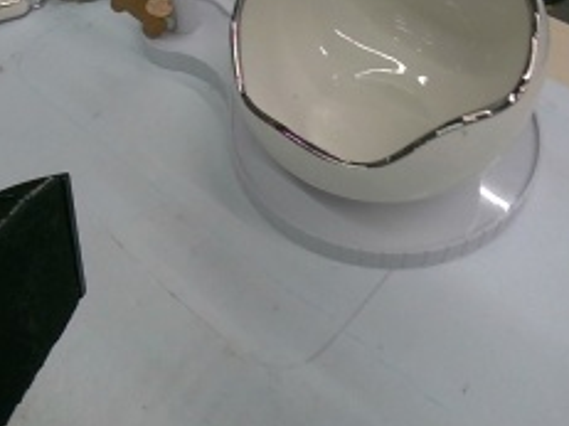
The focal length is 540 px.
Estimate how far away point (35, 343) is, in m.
0.08
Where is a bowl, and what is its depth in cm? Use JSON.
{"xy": [390, 20], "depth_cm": 27.8}
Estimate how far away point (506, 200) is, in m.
0.26
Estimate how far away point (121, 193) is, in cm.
28.8
